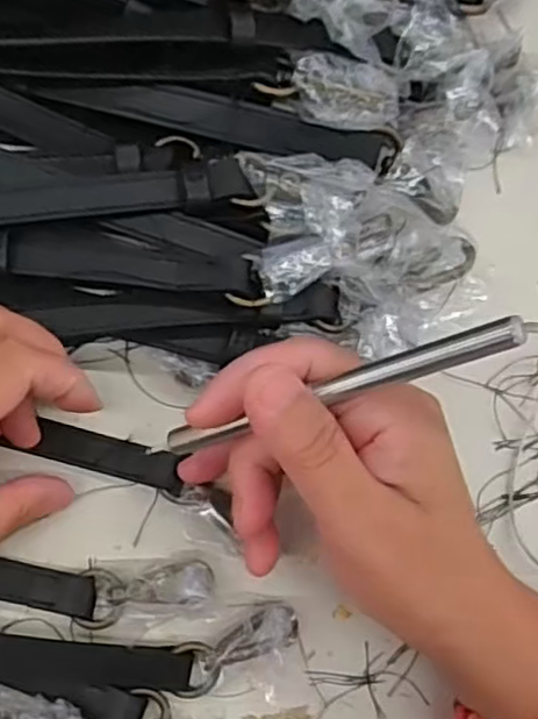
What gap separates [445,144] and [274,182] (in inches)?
3.27

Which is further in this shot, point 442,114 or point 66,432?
point 442,114

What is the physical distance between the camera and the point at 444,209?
12.66 inches

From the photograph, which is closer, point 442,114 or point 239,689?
point 239,689

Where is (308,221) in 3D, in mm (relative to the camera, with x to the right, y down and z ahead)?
(15, -52, 289)

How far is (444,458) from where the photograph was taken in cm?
23.2

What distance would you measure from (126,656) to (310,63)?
0.783 feet

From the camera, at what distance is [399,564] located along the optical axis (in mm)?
220

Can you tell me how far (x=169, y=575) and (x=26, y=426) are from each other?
3.19 inches

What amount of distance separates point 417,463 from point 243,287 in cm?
10.0

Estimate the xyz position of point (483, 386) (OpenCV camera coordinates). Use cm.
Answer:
(9.6, 1.3, 33.1)

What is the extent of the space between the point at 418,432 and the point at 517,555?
125 millimetres

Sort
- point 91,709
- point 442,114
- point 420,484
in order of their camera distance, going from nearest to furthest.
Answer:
point 420,484, point 91,709, point 442,114

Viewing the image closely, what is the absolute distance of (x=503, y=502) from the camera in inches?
12.63

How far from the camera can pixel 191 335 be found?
0.952ft

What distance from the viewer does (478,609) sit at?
0.771 feet

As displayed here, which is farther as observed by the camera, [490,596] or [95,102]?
[95,102]

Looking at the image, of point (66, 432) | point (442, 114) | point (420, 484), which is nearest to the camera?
point (420, 484)

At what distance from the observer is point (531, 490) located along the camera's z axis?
326 millimetres

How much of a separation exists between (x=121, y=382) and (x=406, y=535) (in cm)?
13.5

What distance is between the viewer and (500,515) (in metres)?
0.319

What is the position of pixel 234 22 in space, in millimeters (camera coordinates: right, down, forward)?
(-14, -124, 285)

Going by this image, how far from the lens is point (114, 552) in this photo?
0.283 meters
